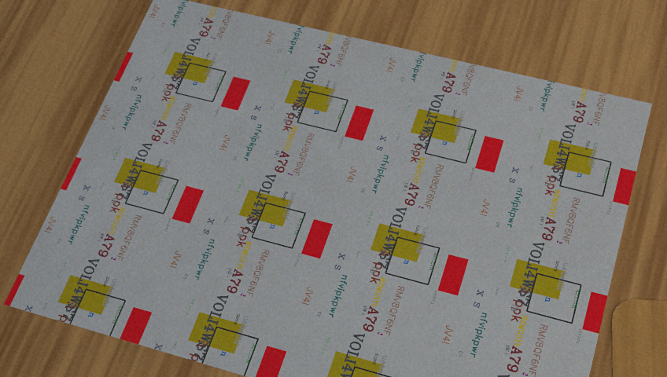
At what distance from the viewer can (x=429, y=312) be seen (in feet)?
1.82

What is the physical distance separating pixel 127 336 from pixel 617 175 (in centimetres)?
26.9

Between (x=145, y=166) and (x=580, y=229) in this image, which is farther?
(x=145, y=166)

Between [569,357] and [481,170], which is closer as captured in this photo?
[569,357]

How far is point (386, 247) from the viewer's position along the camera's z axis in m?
0.57

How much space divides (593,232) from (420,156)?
100 millimetres

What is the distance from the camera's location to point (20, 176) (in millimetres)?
612

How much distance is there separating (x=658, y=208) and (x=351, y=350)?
0.578 ft

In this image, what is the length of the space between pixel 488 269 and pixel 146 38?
24.6 centimetres

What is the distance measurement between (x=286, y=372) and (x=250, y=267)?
6.1cm

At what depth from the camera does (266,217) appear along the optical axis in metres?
0.59

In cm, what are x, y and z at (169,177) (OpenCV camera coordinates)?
(-9.0, -0.6, 60.4)

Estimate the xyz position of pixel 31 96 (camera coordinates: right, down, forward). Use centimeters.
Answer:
(-17.5, -5.3, 63.7)

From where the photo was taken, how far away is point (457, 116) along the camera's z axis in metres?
0.61

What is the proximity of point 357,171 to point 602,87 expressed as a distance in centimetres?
14.5

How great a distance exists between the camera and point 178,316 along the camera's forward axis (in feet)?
1.85

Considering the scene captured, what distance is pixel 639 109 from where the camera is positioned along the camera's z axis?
600mm

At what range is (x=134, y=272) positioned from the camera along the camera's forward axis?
0.58 metres

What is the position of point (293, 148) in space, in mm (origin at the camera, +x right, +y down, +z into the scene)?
(-22, -22, 606)

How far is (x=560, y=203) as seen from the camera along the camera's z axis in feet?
1.90
